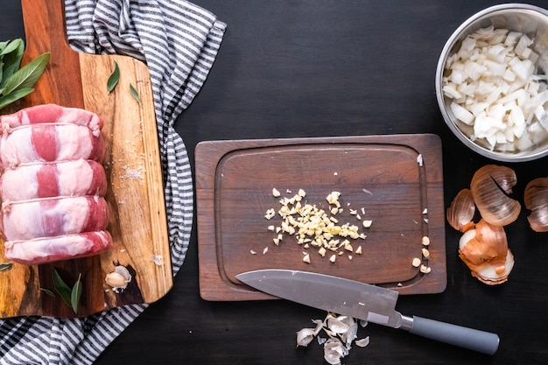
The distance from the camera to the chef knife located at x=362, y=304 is 100.5 cm.
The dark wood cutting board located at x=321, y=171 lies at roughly 101.6 cm from the camera.
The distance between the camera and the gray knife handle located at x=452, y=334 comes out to 100.2 cm.
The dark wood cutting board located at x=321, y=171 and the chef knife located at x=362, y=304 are 16.9 cm apart.
